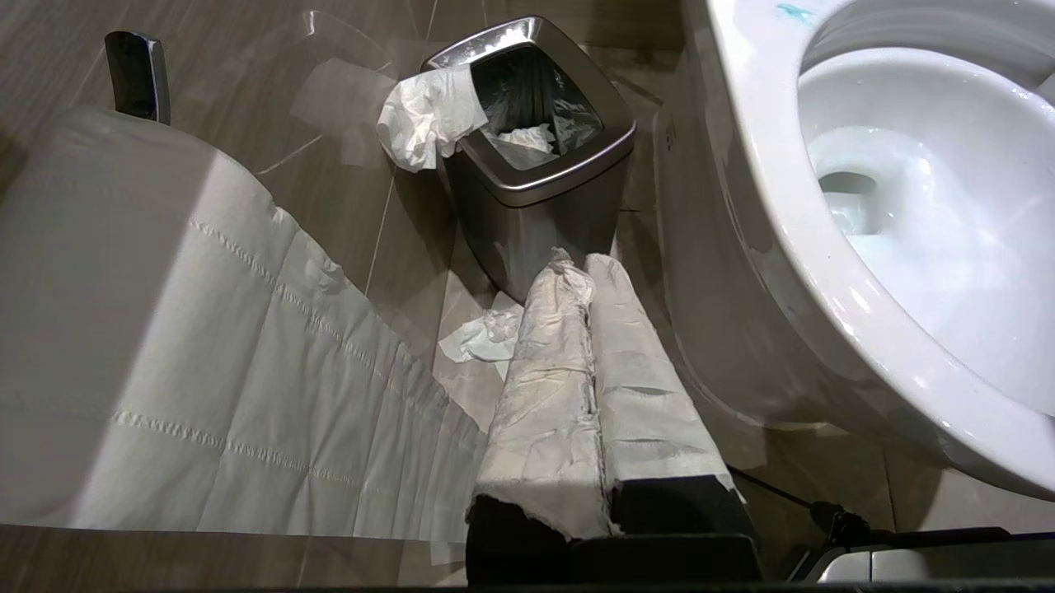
the tissue seen at (433, 114) width, estimated: 11 cm
estimated depth of the tissue seen at (433, 114): 55 cm
